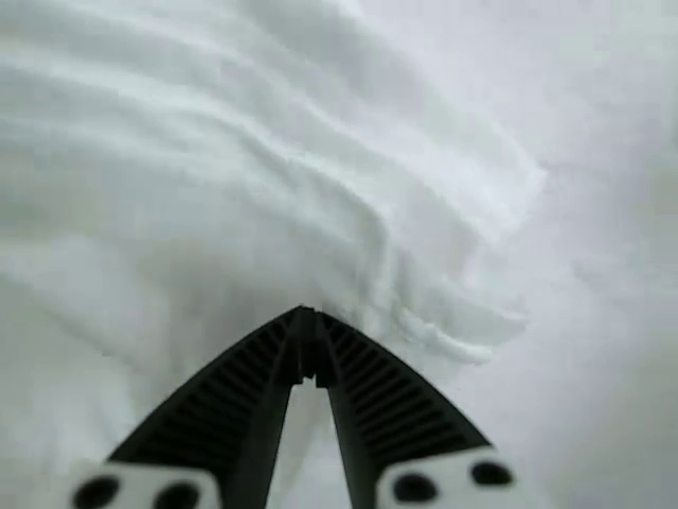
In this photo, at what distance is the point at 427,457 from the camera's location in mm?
87

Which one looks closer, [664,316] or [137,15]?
[137,15]

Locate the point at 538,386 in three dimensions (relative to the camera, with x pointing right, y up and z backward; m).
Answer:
(0.068, -0.045, -0.163)

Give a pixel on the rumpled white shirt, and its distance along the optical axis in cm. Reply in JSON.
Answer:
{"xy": [265, 180], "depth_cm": 13.8}

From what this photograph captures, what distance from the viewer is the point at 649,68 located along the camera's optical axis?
115mm

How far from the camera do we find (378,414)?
0.326 feet

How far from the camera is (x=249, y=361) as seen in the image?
0.378 feet

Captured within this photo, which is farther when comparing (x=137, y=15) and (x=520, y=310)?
(x=520, y=310)

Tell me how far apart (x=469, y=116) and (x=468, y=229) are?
0.035 metres

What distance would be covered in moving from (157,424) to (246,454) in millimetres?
20

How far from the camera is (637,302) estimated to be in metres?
0.146

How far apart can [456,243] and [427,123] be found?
0.129 ft

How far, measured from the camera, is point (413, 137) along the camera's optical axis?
130mm

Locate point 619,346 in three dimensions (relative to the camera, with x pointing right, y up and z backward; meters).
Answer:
(0.090, -0.030, -0.154)

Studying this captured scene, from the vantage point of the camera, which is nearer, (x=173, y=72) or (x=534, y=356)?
(x=173, y=72)

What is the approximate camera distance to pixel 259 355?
118 millimetres

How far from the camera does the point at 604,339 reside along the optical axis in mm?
153

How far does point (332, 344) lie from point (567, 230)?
0.074m
